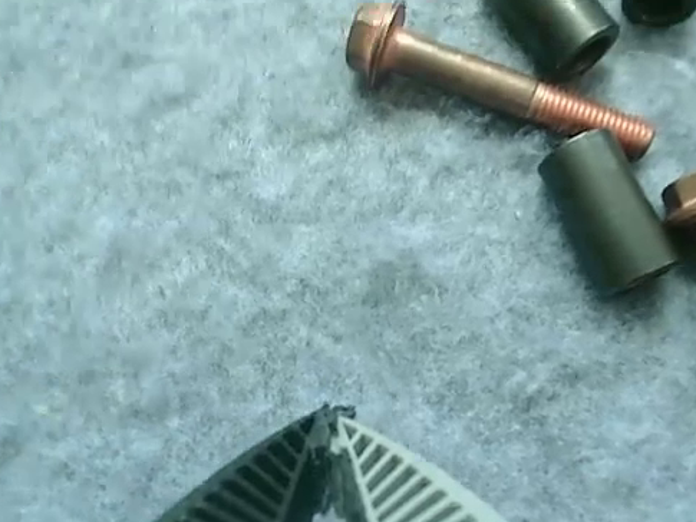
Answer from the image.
1. How far should the jaws open to grab the dark cylinder @ column 613, row 224? Use a full sentence.
The physical width of the dark cylinder @ column 613, row 224 comes out to 17 mm.
2. What size is the dark cylinder @ column 613, row 224 along its longest edge? Use a full sentence.
Tip to tip, the dark cylinder @ column 613, row 224 measures about 34 mm.
3. Looking at this photo, what's the depth of the copper-coloured hex-head bolt @ column 383, row 48? Use a full sentence.
Measured from the camera, the copper-coloured hex-head bolt @ column 383, row 48 is 149 mm away.
